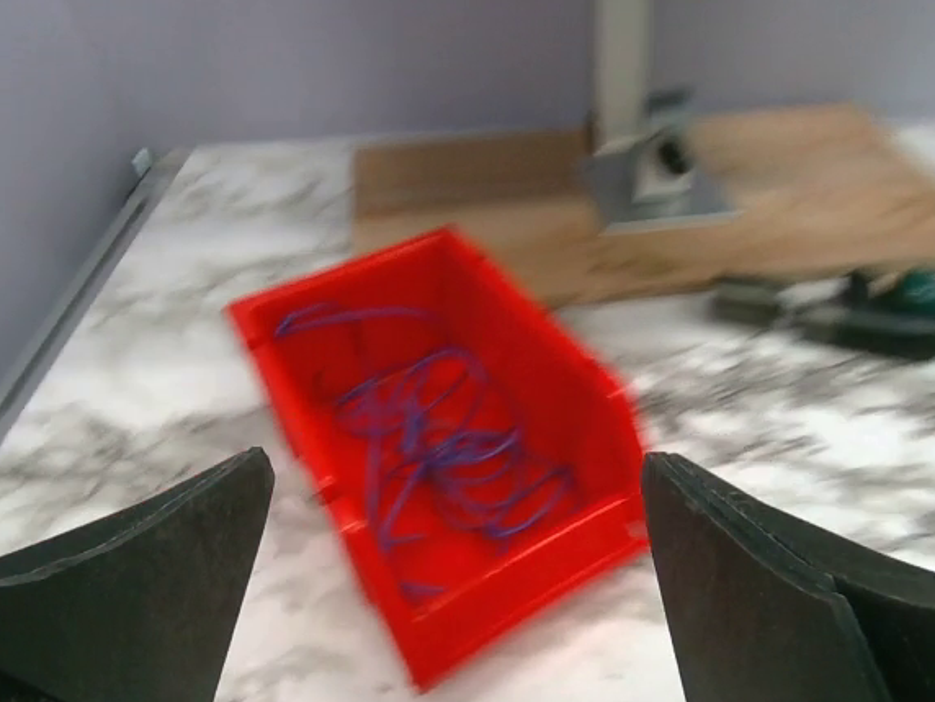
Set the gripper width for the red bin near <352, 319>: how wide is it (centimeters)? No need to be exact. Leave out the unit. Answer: 12
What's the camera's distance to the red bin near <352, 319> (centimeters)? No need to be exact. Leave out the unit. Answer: 32
